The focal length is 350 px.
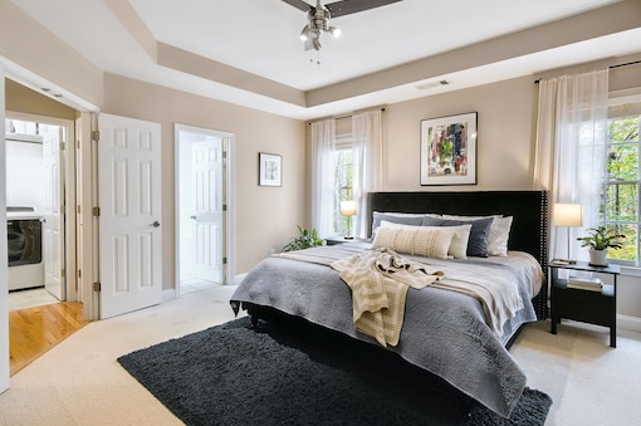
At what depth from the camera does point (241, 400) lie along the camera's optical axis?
2113 mm

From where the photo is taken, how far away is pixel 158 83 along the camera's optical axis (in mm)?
4018

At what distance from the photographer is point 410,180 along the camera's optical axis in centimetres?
467

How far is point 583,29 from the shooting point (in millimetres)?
2911

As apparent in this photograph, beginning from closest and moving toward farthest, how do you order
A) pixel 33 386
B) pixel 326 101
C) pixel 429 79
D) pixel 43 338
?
pixel 33 386, pixel 43 338, pixel 429 79, pixel 326 101

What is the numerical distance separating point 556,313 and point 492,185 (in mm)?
1527

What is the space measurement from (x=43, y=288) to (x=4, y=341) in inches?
116

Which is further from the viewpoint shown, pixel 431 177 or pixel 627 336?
pixel 431 177

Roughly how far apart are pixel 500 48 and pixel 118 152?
400 centimetres

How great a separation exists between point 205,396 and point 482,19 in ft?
12.0

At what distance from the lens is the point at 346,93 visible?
4634 mm

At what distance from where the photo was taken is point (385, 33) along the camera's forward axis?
328 cm

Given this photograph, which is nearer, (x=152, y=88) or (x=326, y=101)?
(x=152, y=88)

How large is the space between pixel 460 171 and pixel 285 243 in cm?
291

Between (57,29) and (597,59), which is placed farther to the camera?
(597,59)

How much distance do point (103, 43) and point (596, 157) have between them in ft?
15.2

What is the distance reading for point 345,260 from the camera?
288cm

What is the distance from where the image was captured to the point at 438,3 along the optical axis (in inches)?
109

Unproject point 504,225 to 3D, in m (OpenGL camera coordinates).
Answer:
(1.93, -0.13, -3.61)

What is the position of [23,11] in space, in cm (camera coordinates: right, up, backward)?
(-209, 142, -242)

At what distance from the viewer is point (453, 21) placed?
3065mm

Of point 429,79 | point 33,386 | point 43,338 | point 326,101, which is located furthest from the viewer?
point 326,101

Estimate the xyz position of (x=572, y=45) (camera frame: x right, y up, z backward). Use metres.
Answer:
(2.22, 1.47, -3.01)
